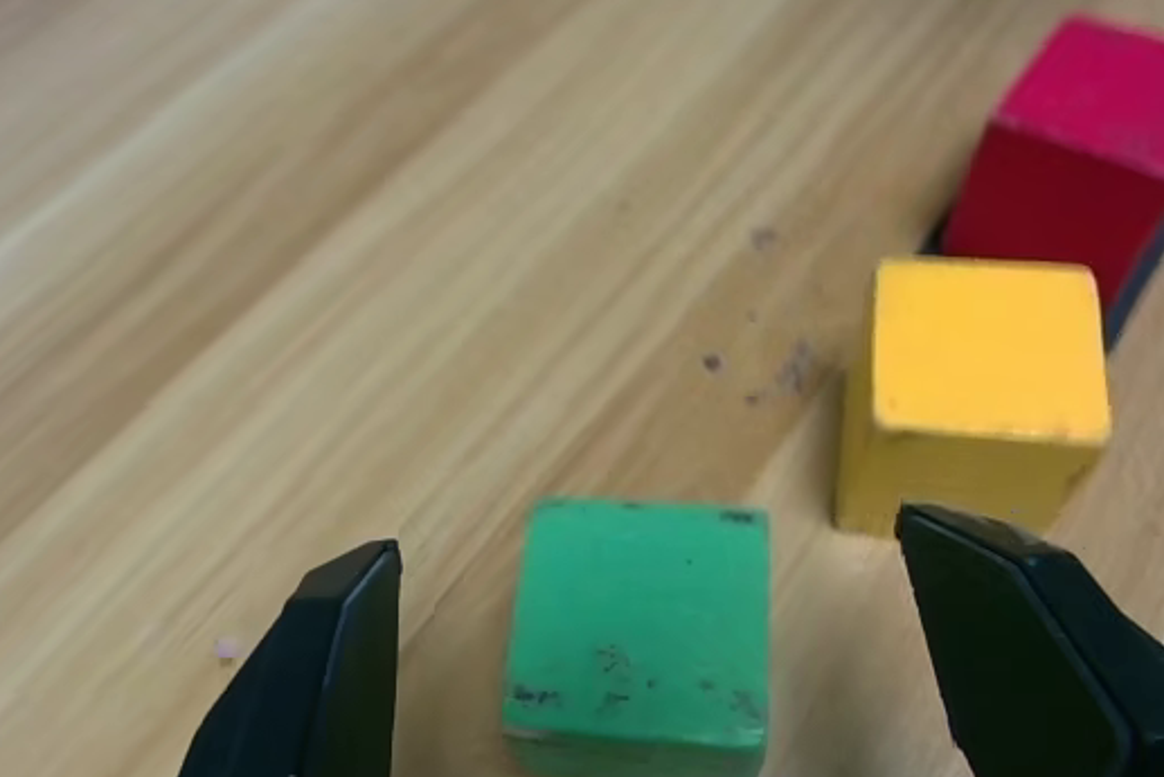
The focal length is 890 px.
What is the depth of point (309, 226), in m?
0.235
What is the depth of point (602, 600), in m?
0.128
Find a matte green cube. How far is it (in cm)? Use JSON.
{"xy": [636, 692], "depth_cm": 12.2}
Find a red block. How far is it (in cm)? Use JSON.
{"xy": [1090, 152], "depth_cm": 16.1}
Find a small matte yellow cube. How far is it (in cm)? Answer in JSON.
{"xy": [976, 402], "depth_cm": 14.0}
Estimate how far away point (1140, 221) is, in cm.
16.6
